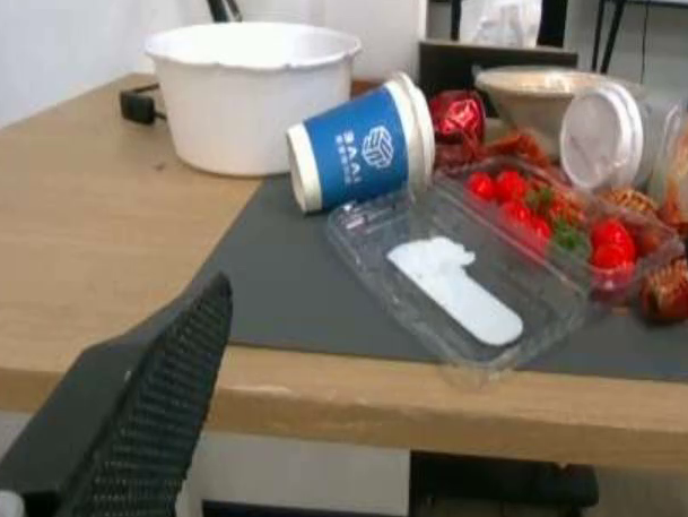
Is the spot at pixel <453, 220> or is the spot at pixel <43, 127> the farther one from the camera? Reply in plain English.
Probably the spot at pixel <43, 127>.
What's the camera depth reading for the spot at pixel <539, 500>? No need to be exact. Reply in plain English.
It's 115 centimetres away.
which one is more distant the spot at pixel <408, 329> or the spot at pixel <344, 232>
Reply in plain English.
The spot at pixel <344, 232> lies farther out.
Does the spot at pixel <580, 365> lie beyond 60 centimetres of the camera? Return a boolean.
False
From the camera, how far is the spot at pixel <251, 137>? No need to be exact. Reply in plain English.
That's 52 centimetres.
